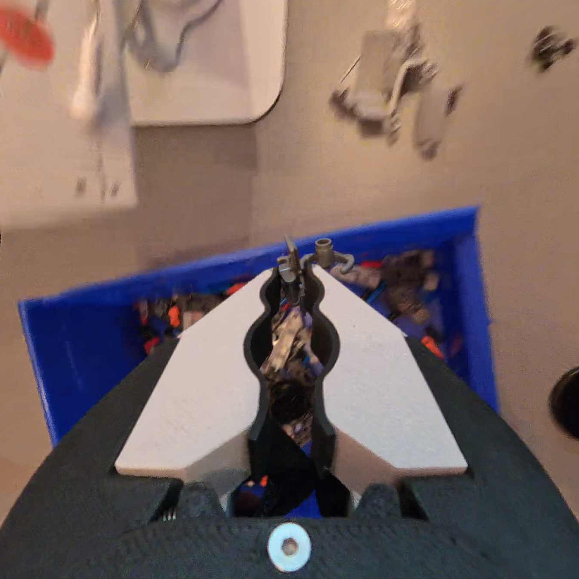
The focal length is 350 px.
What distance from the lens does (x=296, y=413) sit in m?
0.293

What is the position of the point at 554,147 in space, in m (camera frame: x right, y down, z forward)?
(0.184, -0.098, 0.246)

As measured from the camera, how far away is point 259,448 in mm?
71

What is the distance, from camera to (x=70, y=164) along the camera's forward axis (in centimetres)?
13.1

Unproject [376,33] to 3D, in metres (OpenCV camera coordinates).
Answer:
(0.060, -0.176, 0.249)

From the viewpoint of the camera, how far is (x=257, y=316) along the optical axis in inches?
4.05

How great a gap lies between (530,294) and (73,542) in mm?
296

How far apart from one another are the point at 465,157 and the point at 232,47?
199mm

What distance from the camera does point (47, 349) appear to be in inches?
9.48

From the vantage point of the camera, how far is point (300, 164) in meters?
0.285

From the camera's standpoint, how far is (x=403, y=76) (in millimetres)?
254

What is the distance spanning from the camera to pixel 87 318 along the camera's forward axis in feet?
0.904

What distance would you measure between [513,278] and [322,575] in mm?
272

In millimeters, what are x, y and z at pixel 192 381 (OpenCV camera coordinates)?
(-23, 22, 80)

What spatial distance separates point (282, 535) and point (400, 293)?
0.241 m

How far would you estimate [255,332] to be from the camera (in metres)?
0.097

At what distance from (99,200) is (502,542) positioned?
15.9 cm
